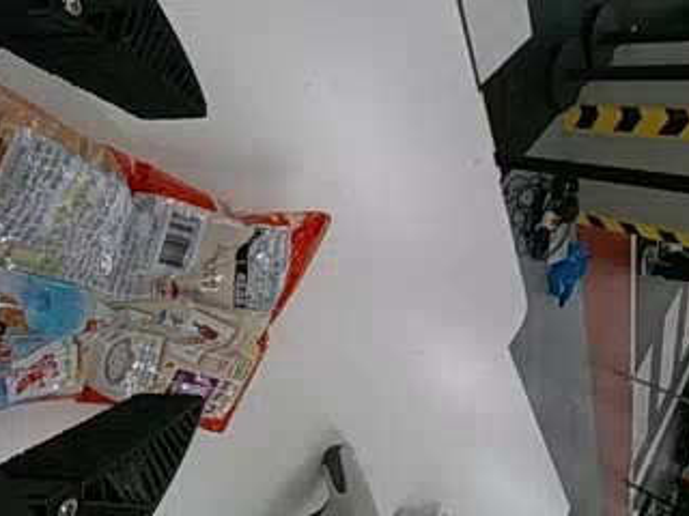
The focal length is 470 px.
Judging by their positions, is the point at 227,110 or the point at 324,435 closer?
the point at 227,110

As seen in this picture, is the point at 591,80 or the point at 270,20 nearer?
the point at 270,20

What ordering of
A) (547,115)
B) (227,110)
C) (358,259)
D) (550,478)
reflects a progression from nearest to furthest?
(227,110) < (358,259) < (550,478) < (547,115)

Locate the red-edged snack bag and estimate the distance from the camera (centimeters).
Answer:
[54, 216], 22.9 centimeters

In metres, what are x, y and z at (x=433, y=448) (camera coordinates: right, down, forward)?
(0.124, 0.263, 0.636)

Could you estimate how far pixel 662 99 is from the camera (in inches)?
78.08

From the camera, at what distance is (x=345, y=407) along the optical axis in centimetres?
48.4

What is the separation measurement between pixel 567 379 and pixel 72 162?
3.67 m

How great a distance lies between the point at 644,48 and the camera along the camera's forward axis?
2262 millimetres

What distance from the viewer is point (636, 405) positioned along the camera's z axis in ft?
17.49

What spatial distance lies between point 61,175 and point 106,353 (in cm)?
11.0

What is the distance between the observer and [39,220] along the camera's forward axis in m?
0.22

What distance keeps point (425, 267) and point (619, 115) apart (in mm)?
2020

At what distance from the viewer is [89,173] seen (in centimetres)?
23.6

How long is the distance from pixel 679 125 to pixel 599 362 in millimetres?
2542

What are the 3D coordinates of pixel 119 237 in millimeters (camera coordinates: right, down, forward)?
(-121, -11, 262)

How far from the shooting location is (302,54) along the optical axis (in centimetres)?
34.5

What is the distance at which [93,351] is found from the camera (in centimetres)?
27.8
